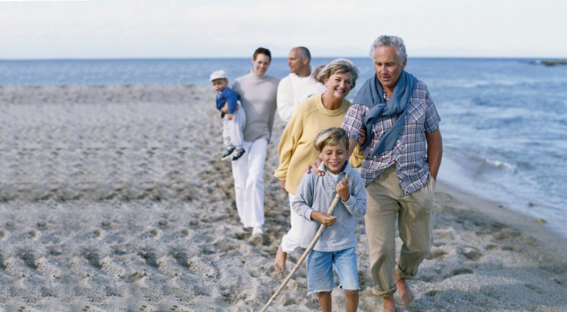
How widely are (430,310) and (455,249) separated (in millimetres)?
1498

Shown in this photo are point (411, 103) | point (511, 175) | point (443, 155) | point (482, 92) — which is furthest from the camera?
point (482, 92)

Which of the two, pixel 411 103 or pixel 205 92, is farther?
pixel 205 92

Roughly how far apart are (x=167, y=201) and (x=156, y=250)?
165 centimetres

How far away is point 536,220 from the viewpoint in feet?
21.4

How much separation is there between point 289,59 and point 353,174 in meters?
1.90

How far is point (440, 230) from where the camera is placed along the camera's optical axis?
562 cm

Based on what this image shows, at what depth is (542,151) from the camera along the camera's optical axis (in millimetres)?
11781

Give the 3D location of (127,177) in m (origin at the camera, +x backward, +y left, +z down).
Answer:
(-7.26, 2.42, 0.33)

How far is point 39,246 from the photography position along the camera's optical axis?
4516 millimetres

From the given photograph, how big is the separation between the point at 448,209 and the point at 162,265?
4083 mm

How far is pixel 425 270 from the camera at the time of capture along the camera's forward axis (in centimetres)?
443

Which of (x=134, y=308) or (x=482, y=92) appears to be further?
(x=482, y=92)

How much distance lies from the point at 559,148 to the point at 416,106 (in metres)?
11.0

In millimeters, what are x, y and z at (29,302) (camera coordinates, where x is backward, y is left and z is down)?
(-3379, 1835, 1054)

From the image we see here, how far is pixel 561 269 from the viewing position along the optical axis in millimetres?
4742

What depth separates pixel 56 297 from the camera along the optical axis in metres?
3.51

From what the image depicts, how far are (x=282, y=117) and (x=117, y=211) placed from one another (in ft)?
8.68

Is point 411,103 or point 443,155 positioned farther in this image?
point 443,155

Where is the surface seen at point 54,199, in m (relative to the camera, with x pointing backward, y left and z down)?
(-6.09, 2.98, 0.56)

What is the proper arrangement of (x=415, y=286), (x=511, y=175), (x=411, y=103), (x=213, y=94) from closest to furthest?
(x=411, y=103) → (x=415, y=286) → (x=511, y=175) → (x=213, y=94)

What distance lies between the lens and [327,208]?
288cm

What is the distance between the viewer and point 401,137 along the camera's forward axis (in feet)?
10.2
